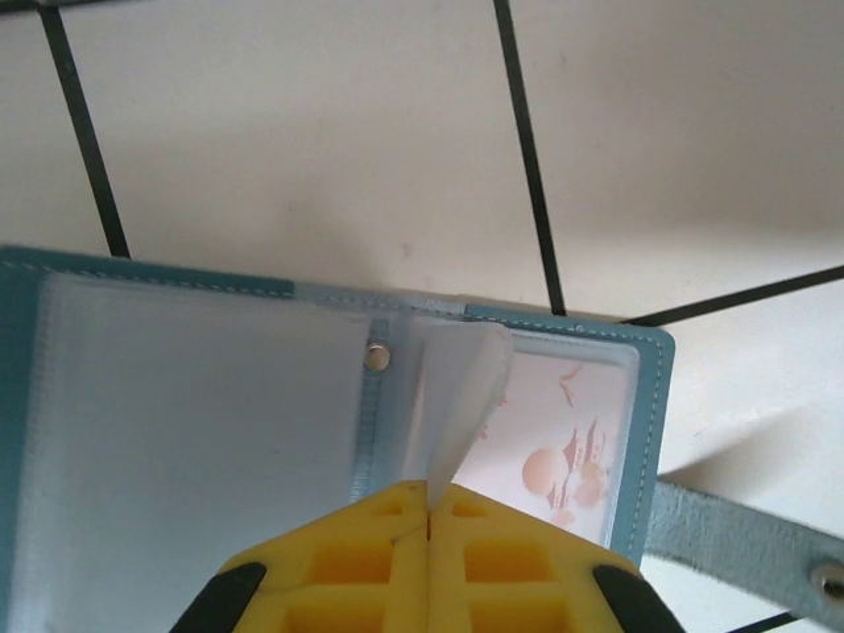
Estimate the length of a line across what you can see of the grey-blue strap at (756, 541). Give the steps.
Physical span ≈ 2.2 cm
Edge pixels: (738, 587), (768, 513)
Apparent span = √((768 - 738)² + (587 - 513)²) = 80 px
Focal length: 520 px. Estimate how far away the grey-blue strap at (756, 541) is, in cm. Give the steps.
Depth = focal length × physical span / apparent span = 520 × 2.2 / 80 = 14.3 cm
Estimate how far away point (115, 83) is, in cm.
11.4
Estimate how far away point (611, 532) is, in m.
0.140
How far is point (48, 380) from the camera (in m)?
0.116
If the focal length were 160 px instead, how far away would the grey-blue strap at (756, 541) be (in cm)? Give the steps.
Depth = focal length × physical span / apparent span = 160 × 2.2 / 80 = 4.4 cm
